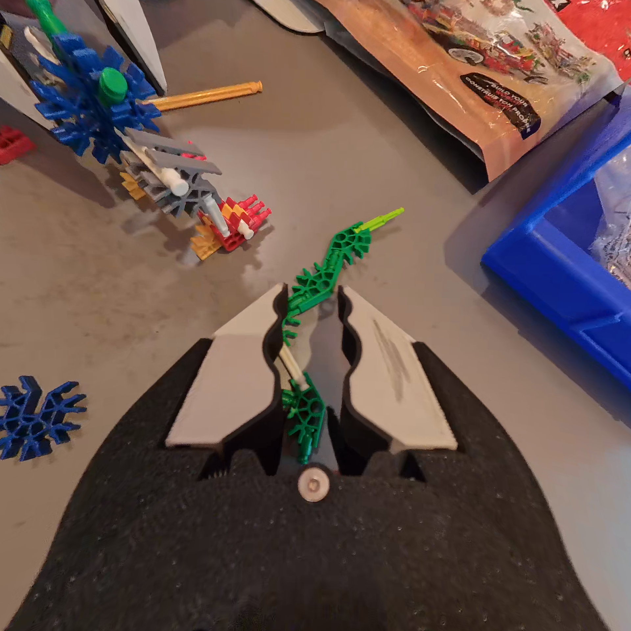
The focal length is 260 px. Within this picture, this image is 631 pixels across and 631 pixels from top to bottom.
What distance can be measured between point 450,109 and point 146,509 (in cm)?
26.1

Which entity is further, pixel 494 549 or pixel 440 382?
pixel 440 382

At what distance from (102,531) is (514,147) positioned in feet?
0.935

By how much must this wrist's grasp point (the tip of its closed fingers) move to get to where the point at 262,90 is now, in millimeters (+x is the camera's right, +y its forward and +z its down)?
(-40, 42, -151)

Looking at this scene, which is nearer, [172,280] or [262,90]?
[172,280]

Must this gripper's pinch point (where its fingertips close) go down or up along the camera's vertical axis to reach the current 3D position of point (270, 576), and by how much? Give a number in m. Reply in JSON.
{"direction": "down", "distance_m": 0.055}

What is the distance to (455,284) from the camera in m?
0.178

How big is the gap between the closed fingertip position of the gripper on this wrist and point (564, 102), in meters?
0.269

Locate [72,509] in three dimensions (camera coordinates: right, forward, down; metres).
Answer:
(-0.048, 0.052, 0.038)

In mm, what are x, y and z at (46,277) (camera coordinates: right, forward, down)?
(-145, 143, -20)

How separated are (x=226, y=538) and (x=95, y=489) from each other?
31mm

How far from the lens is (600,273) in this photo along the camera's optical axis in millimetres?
130

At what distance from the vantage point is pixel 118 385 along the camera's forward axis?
0.441 feet

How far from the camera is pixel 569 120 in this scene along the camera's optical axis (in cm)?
23.1

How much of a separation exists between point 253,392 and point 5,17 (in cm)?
31.6

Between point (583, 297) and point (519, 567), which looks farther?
point (583, 297)

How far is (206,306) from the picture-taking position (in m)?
0.151

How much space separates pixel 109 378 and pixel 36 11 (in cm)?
13.6

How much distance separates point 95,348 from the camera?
13.7cm

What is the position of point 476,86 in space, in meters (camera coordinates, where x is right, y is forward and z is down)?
(0.124, 0.205, -0.177)

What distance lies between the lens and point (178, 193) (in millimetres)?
94

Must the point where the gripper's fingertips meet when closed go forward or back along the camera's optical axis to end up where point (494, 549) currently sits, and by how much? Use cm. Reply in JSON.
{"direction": "back", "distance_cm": 10.9}

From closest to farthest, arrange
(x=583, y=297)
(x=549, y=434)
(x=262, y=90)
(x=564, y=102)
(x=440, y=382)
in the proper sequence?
(x=440, y=382) < (x=583, y=297) < (x=549, y=434) < (x=262, y=90) < (x=564, y=102)

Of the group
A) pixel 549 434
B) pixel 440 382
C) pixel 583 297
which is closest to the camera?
pixel 440 382

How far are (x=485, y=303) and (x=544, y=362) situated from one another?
52 mm

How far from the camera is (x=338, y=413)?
146 mm

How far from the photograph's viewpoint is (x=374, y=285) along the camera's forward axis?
0.556 ft
